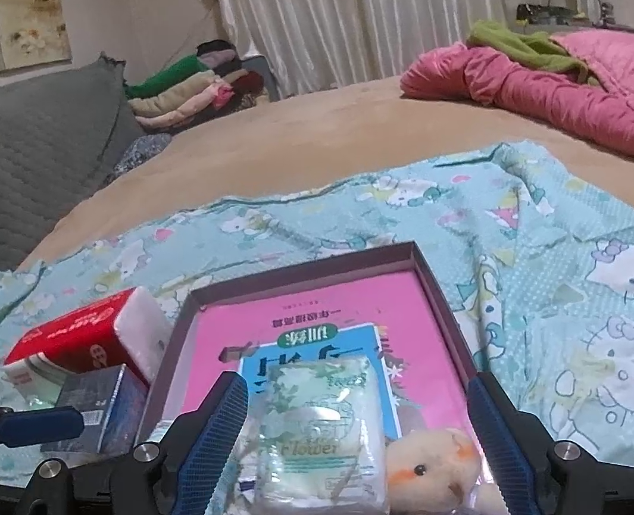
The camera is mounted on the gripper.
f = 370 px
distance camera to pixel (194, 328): 0.331 m
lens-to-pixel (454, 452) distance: 0.133 m
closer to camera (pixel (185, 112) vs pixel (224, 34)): pixel (185, 112)
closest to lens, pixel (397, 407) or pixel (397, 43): pixel (397, 407)
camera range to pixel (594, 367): 0.185 m
